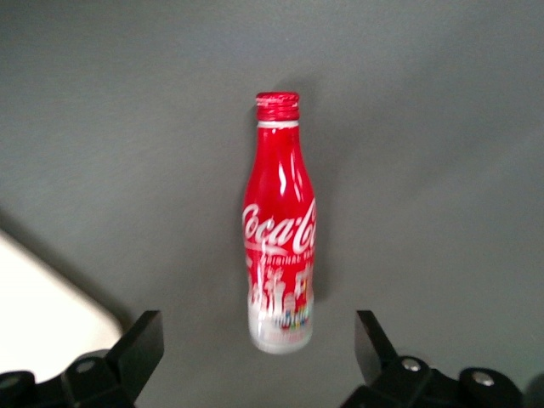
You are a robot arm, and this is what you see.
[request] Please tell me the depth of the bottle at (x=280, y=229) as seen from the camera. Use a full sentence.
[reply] The camera is separated from the bottle at (x=280, y=229) by 221 mm.
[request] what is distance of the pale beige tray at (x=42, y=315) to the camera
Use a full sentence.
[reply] The z-distance from the camera to the pale beige tray at (x=42, y=315) is 274 mm.
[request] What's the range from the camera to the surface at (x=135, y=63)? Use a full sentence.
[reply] The distance between the lens and the surface at (x=135, y=63) is 226 mm.
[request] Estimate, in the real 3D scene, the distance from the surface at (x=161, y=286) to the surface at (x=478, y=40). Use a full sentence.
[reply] The distance from the surface at (x=161, y=286) to the surface at (x=478, y=40) is 321 mm.
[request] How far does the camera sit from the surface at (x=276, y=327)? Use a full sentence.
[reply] The depth of the surface at (x=276, y=327) is 244 mm.
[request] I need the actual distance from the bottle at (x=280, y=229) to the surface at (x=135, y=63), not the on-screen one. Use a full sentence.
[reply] The vector from the bottle at (x=280, y=229) to the surface at (x=135, y=63) has a length of 153 mm.
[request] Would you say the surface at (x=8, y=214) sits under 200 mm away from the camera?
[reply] no
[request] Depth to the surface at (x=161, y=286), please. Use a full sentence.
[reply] The image puts the surface at (x=161, y=286) at a depth of 281 mm.
